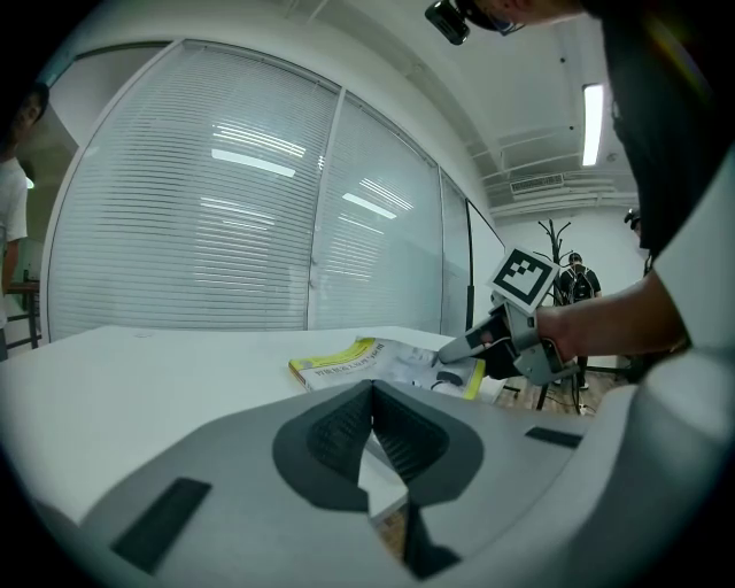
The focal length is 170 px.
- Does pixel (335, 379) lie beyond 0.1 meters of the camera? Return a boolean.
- True
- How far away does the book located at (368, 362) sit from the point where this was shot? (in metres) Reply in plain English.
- That's 0.302 meters.
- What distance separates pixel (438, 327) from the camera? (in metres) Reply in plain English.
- It's 1.305 meters away.
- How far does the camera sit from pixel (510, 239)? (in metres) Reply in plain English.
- Somewhere near 2.388 meters.
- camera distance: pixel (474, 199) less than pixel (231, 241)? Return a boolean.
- False
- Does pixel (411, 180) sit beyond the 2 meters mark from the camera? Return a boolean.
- False
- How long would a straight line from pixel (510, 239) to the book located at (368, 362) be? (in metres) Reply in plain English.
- ~3.362 meters
